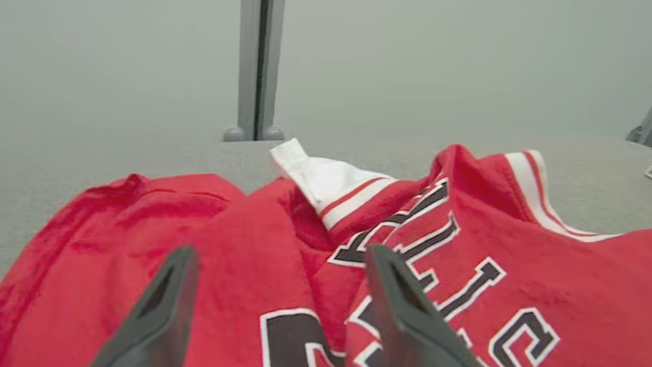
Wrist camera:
Work out how far the surface at (x=7, y=77) is from the surface at (x=571, y=328). Answer in cm. Round it. Answer: ~74 cm
Work out which of the surface at (x=7, y=77) and the surface at (x=493, y=107) is closer to the camera. Answer: The surface at (x=7, y=77)
Is the surface at (x=560, y=317) or the surface at (x=173, y=291) the nearer one? Answer: The surface at (x=173, y=291)
I want to know how far the surface at (x=560, y=317) is from the surface at (x=465, y=256). Answer in cm. Round it. Answer: ~5 cm
Depth estimate for the surface at (x=465, y=256), please. Answer in cm. Round it. Answer: ~23 cm
Distance of the surface at (x=571, y=328) from the lens, in cm? Round it. Answer: ~20 cm
From the camera, how far is the surface at (x=622, y=319), in cm? Round it. Answer: ~20 cm
From the surface at (x=493, y=107), how far is the surface at (x=173, y=291), in cm? Round it. Answer: ~96 cm
